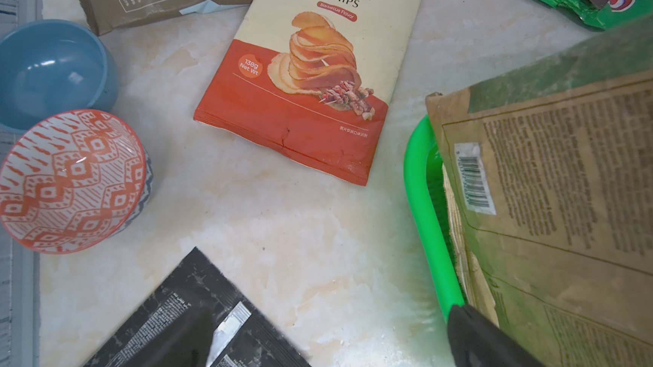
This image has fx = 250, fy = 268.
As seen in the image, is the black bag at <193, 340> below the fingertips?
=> yes
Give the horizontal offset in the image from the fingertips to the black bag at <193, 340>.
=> left 0.041 m
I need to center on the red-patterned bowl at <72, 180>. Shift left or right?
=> left
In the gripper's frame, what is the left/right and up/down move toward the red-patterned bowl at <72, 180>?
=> left 0.235 m, down 0.029 m
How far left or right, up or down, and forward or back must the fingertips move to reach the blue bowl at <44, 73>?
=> left 0.289 m, up 0.051 m, forward 0.215 m
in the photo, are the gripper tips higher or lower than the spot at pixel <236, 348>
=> higher
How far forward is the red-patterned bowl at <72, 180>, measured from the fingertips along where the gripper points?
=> 0.146 m
